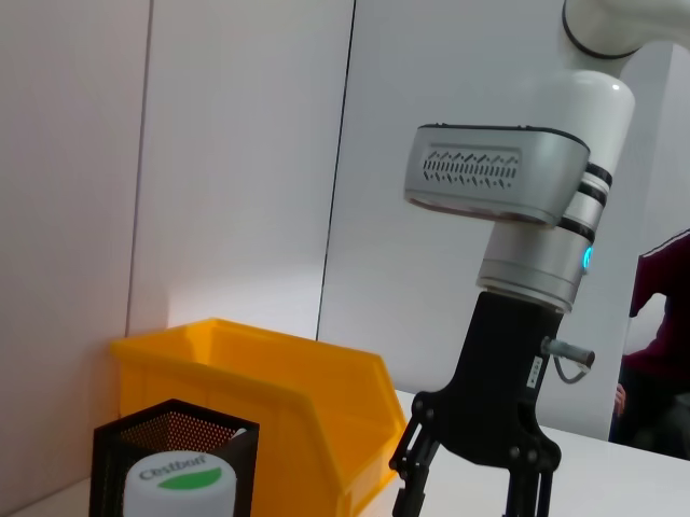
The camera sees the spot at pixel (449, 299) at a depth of 88 centimeters.
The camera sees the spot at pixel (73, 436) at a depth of 53 centimeters.
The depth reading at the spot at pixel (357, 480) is 47 centimeters.
